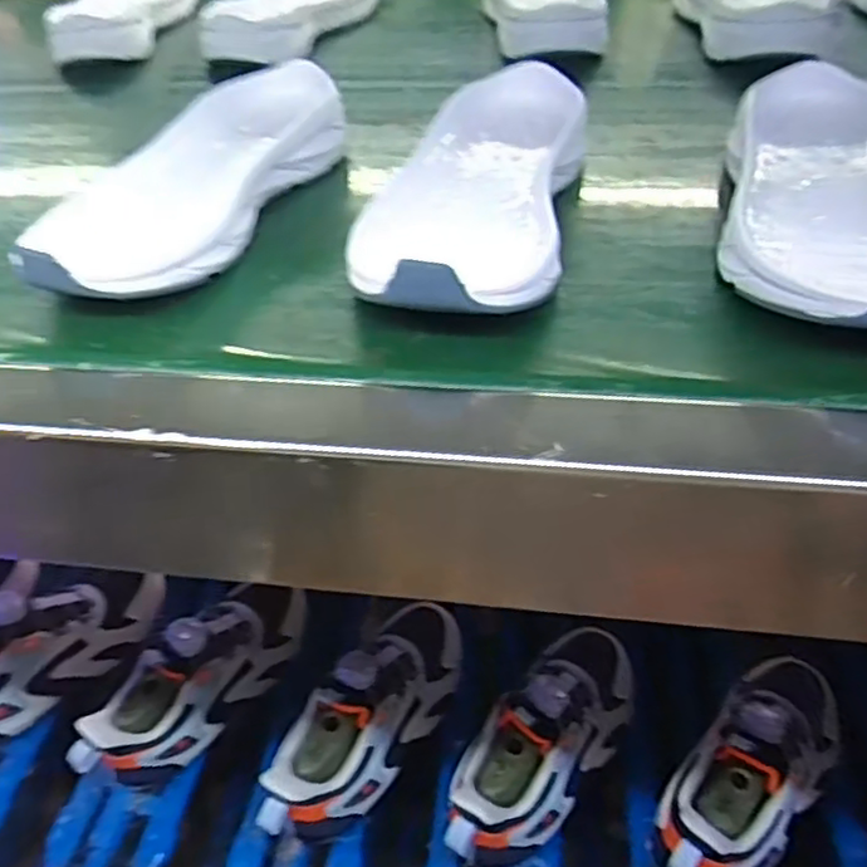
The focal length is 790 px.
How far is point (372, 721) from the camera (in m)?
0.540
